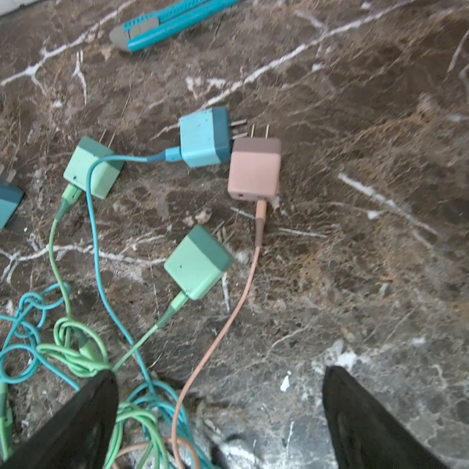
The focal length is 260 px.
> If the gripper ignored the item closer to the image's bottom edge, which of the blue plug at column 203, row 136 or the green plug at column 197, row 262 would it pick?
the blue plug
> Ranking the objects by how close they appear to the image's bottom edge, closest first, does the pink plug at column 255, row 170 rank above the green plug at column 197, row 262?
no
